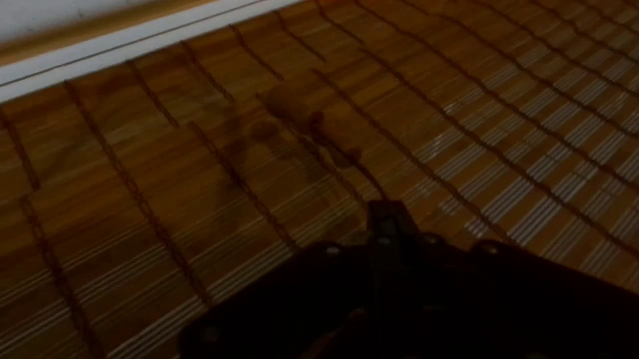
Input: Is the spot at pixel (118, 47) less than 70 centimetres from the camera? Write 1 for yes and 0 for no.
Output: 1
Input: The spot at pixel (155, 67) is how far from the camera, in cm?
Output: 44.0 centimetres
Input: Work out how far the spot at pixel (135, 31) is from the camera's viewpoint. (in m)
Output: 0.419 metres
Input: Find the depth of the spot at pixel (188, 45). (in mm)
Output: 464 millimetres
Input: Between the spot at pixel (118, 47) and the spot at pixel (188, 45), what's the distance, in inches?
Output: 3.2 inches
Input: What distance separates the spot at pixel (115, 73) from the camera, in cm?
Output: 42.6 centimetres
